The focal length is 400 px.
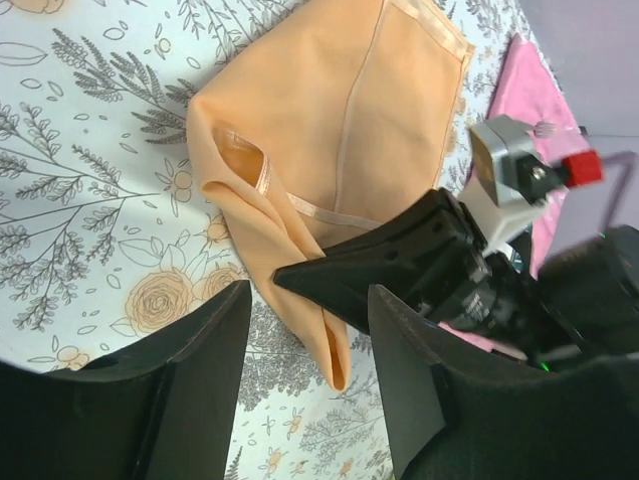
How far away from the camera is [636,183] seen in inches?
27.75

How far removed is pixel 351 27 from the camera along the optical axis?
260mm

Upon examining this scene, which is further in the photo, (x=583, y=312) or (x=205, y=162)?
(x=583, y=312)

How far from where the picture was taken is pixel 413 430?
8.3cm

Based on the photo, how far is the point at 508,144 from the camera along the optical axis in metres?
0.213

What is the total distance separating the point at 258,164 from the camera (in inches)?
8.95

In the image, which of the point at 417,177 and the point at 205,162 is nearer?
the point at 205,162

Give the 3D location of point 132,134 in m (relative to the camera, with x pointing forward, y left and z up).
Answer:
(0.192, 0.092, 0.052)

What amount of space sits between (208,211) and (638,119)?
28.78 inches

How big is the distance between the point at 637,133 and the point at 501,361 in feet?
2.741

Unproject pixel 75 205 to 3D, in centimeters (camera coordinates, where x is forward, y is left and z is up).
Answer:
(18.2, 11.5, 1.6)

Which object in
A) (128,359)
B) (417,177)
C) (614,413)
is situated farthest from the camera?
(417,177)

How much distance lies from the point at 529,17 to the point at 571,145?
0.849 ft

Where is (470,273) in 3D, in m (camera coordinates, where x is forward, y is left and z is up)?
(0.232, -0.089, -0.019)

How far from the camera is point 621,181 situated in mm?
720

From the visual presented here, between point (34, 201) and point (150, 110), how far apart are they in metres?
0.068

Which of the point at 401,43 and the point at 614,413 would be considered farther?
the point at 401,43

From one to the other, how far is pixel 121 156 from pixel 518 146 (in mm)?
205

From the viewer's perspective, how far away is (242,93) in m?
0.213

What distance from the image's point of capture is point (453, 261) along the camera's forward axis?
0.790 feet

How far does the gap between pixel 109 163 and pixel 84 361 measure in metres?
0.105

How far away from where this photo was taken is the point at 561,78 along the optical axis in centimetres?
59.4

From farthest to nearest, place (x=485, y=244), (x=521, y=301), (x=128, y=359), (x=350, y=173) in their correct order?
(x=350, y=173)
(x=521, y=301)
(x=485, y=244)
(x=128, y=359)
